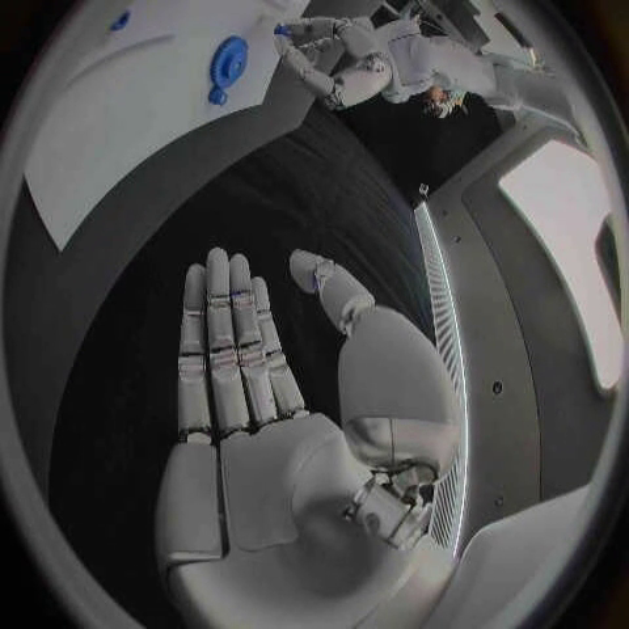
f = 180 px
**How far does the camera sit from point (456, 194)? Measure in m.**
1.851

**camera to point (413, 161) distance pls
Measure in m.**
2.186

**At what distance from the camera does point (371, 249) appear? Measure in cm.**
121.7

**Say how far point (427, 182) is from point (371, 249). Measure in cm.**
242.7

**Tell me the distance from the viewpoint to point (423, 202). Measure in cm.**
261.9

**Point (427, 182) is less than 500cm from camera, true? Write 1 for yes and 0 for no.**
1

